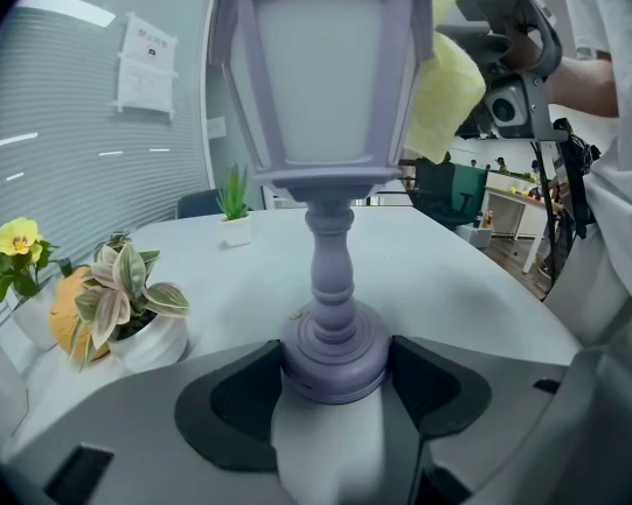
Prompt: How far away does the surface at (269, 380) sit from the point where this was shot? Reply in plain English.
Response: Measured from the camera, the surface at (269, 380) is 74 mm away.

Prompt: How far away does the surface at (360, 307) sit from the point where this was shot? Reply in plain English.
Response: Measured from the camera, the surface at (360, 307) is 98 mm away.

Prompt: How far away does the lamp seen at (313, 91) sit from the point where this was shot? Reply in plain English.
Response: Measured from the camera, the lamp seen at (313, 91) is 36 mm away.

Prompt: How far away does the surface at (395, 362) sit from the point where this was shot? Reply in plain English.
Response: Measured from the camera, the surface at (395, 362) is 79 mm away.

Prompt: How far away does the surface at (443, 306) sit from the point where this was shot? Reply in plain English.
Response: Measured from the camera, the surface at (443, 306) is 135 mm away.

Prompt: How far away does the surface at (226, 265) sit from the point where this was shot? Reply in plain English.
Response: Measured from the camera, the surface at (226, 265) is 243 mm away.

